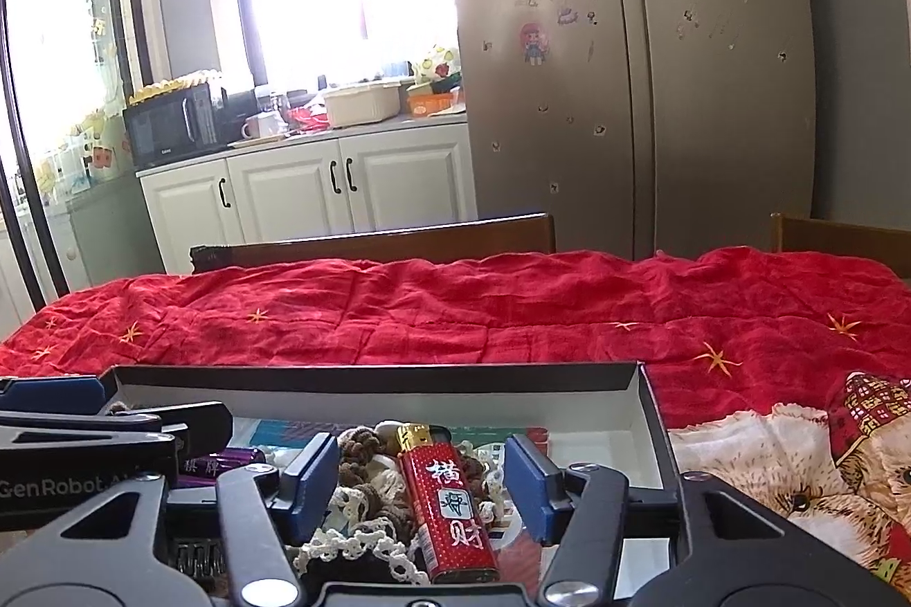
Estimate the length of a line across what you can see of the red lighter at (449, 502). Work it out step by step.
Actual span ≈ 2.2 cm
Edge pixels: (413, 512), (472, 496)
Span in pixels = sqrt((472 - 413)^2 + (512 - 496)^2) = 61 px
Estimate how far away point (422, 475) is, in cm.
19.5
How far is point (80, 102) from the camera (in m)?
1.658
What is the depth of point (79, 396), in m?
0.199
